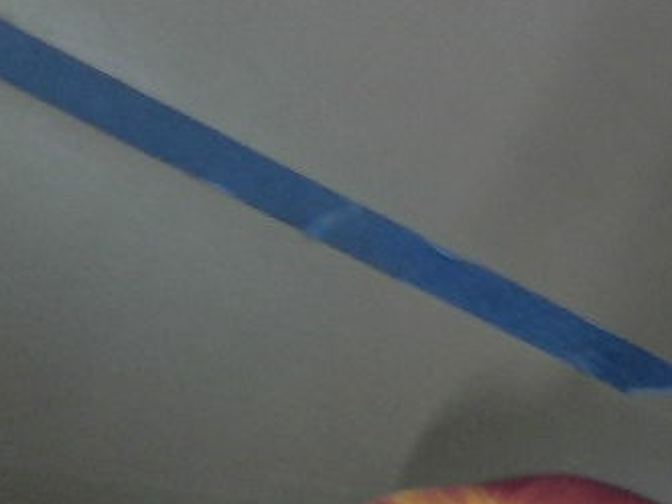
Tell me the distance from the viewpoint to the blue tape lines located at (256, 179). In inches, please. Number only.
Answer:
6.6
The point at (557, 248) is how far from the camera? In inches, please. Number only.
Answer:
6.8
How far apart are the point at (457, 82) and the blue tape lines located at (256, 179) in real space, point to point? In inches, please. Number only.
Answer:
1.5
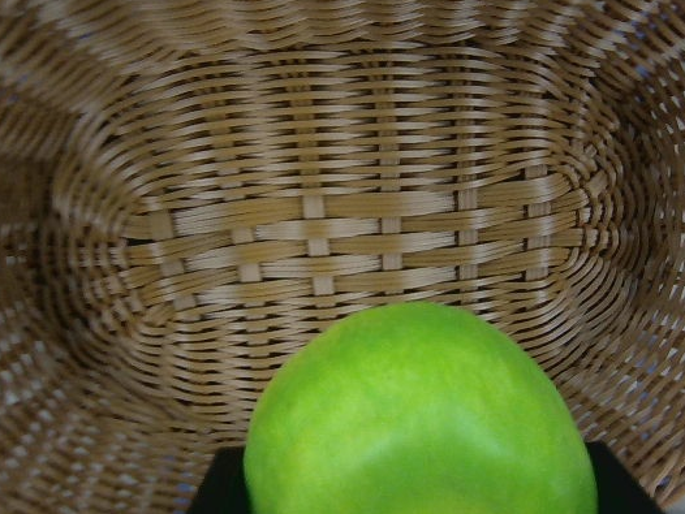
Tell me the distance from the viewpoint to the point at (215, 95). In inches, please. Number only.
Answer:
9.7
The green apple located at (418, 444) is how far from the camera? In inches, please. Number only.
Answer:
4.9
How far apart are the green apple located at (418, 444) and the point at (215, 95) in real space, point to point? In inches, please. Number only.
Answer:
6.8
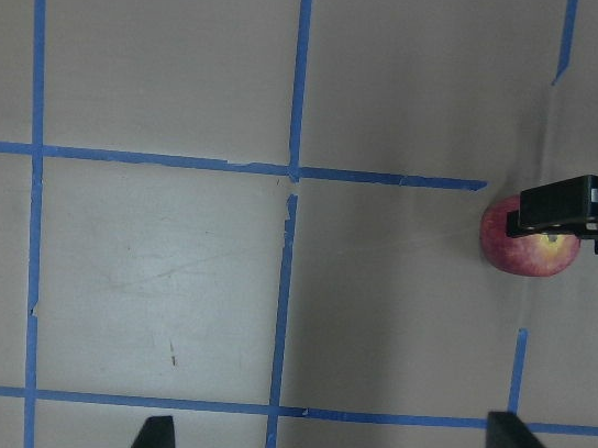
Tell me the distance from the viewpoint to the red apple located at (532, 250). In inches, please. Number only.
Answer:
17.0
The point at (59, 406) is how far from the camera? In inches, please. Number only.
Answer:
19.5
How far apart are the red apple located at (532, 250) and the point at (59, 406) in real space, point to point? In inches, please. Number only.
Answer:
18.2
